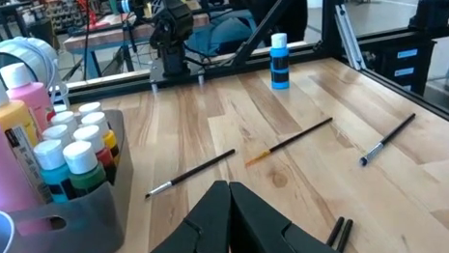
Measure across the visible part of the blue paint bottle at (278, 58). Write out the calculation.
Actual size ~ 10.1 cm
Opposite edges: (278, 33), (280, 88)
Size in pixels = sqrt((280 - 278)**2 + (88 - 33)**2) = 55 px
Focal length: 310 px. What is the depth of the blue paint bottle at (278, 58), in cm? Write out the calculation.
Distance from the camera = focal length * actual size / size in pixels = 310 * 10.1 / 55 = 56.9 cm
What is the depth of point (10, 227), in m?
0.175
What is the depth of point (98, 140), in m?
0.326
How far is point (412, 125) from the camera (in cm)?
42.3
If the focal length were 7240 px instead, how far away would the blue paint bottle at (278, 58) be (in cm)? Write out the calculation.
Distance from the camera = focal length * actual size / size in pixels = 7240 * 10.1 / 55 = 1329.5 cm
